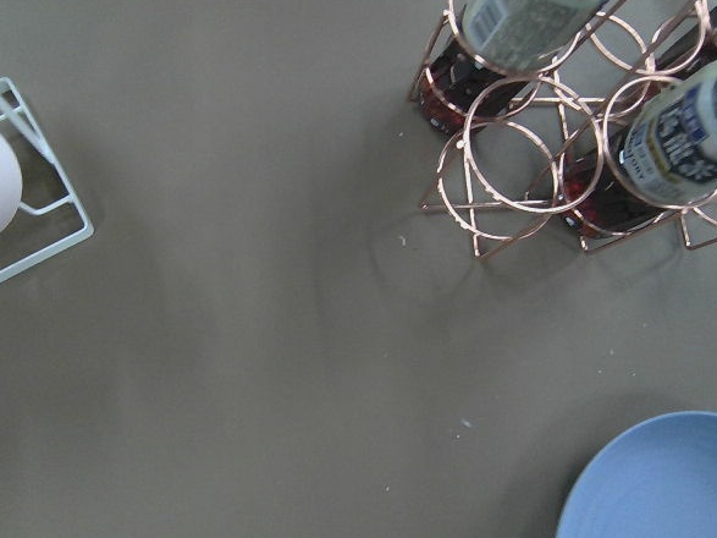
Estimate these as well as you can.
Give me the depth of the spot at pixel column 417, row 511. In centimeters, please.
38.5 cm
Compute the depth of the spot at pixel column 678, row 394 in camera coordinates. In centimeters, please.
43.1 cm
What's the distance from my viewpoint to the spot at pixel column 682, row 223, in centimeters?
46.1 cm
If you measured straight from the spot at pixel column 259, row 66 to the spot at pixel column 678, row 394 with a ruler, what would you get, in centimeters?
40.7 cm
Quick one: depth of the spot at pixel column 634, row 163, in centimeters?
34.0 cm
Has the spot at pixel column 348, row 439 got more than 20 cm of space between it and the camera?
yes
